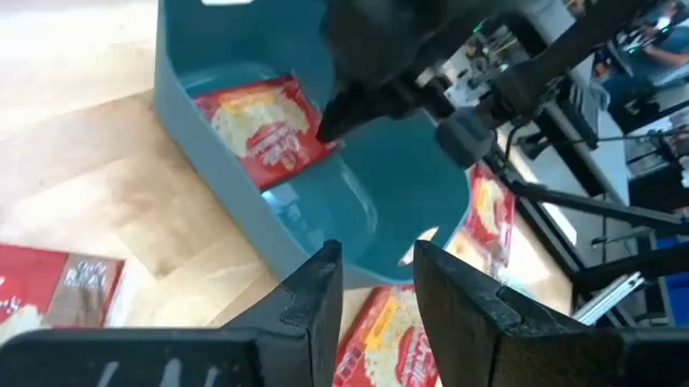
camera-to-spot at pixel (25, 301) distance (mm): 191
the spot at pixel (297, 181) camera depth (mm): 357
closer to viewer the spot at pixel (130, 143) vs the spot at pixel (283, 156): spot at pixel (130, 143)
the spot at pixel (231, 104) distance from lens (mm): 321
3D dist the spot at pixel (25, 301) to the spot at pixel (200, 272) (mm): 100
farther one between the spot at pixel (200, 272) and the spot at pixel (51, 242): spot at pixel (200, 272)
